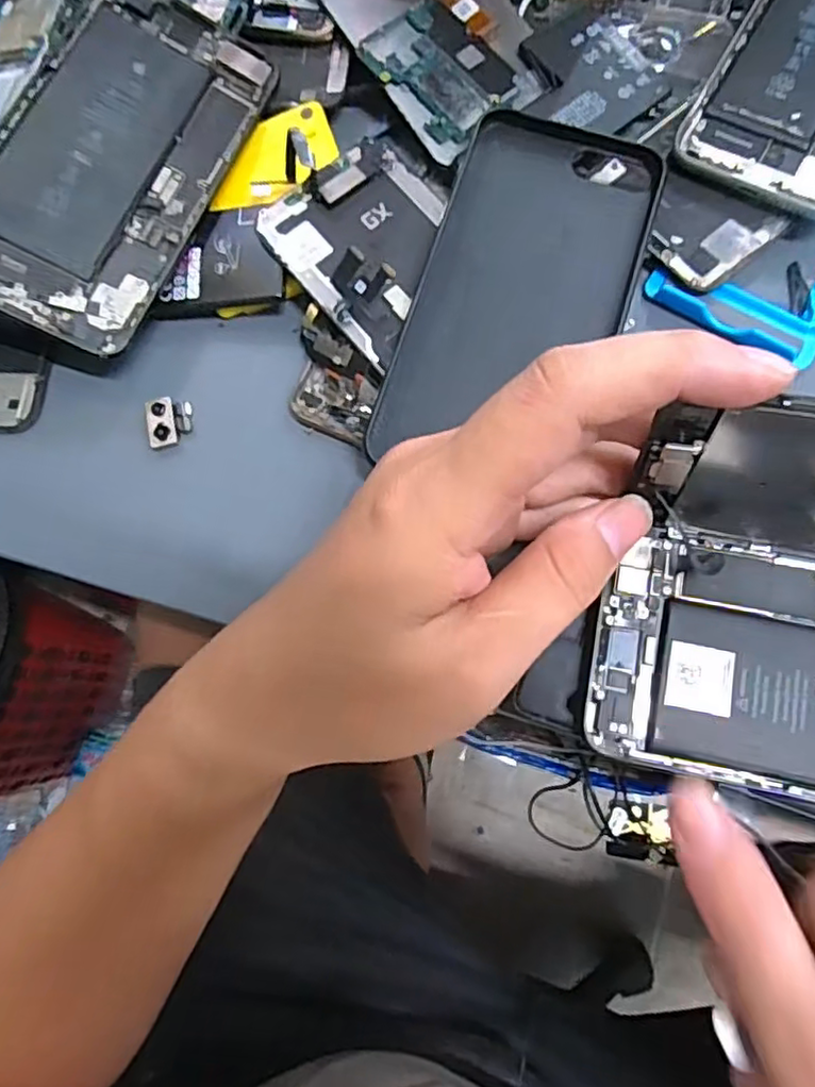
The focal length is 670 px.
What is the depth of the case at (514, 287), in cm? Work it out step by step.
Edges: (499, 111), (374, 463)
Actual span ≈ 14.5 cm
Span in the image = √((499 − 374)² + (463 − 111)²) = 374 px
Depth = focal length × actual span / span in the image = 670 × 14.5 / 374 = 26.0 cm
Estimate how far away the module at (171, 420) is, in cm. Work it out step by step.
Edges: (168, 397), (168, 448)
Actual span ≈ 2.0 cm
Span in the image = 448 − 397 = 51 px
Depth = focal length × actual span / span in the image = 670 × 2.0 / 51 = 26.3 cm
